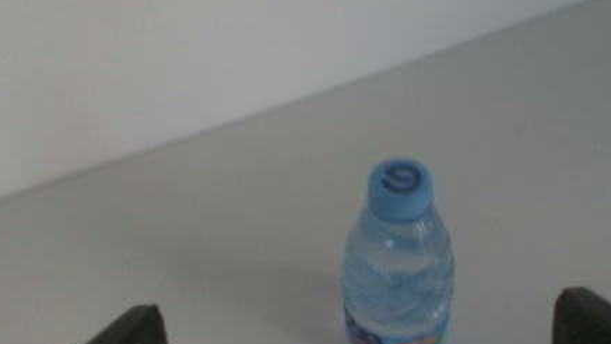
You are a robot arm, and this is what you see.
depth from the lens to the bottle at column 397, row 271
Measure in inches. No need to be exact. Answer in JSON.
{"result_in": 13}

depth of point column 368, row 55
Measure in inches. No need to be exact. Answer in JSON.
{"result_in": 23}

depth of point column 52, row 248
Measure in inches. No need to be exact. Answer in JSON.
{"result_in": 20}

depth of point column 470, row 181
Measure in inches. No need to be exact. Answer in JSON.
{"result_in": 20}

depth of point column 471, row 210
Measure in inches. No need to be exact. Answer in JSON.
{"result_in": 19}

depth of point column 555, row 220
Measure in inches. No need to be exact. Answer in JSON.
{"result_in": 18}

